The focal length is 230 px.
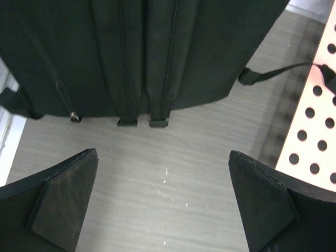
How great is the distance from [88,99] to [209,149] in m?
0.220

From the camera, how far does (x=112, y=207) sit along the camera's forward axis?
37.1cm

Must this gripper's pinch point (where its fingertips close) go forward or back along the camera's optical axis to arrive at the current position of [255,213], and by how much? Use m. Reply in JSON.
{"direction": "back", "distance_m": 0.043}

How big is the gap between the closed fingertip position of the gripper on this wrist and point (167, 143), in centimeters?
24.5

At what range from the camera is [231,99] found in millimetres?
420

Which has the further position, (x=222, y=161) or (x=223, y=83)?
(x=222, y=161)

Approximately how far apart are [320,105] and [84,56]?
1.286 ft

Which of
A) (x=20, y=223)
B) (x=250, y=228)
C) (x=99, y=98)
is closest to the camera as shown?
(x=20, y=223)

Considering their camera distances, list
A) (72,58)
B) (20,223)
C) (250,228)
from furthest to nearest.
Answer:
(72,58) → (250,228) → (20,223)

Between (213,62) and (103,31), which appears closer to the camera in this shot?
(103,31)

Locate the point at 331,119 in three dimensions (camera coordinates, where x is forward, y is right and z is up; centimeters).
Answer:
(40.1, 29.1, 1.3)

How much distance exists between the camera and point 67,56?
0.233 m

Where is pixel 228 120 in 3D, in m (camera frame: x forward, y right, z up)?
(0.415, 0.111, 0.011)

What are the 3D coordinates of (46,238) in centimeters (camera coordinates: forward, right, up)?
(8.6, -4.6, -4.3)

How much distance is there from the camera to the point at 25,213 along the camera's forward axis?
0.239 feet

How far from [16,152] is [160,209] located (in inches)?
9.87

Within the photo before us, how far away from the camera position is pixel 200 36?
0.233 meters

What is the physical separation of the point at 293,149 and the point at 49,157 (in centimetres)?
40.4

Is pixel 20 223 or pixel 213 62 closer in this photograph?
pixel 20 223

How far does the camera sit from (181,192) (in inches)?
15.39

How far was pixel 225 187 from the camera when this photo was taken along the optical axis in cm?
40.4

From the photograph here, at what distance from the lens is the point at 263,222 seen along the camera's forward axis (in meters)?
0.098

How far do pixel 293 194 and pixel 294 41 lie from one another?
47.1cm

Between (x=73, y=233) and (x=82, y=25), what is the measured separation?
0.572ft

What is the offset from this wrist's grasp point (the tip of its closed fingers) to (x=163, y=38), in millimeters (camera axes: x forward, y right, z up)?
(77, 0, 106)

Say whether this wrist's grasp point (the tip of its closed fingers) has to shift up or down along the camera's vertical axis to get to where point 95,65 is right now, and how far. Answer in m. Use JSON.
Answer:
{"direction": "up", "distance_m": 0.086}

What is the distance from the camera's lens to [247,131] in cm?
41.9
